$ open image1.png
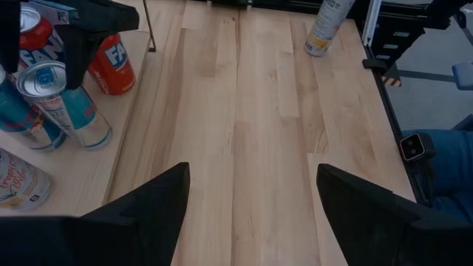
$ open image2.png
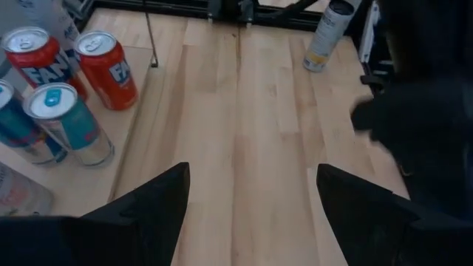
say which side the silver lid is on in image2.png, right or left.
left
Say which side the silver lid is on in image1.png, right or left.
left
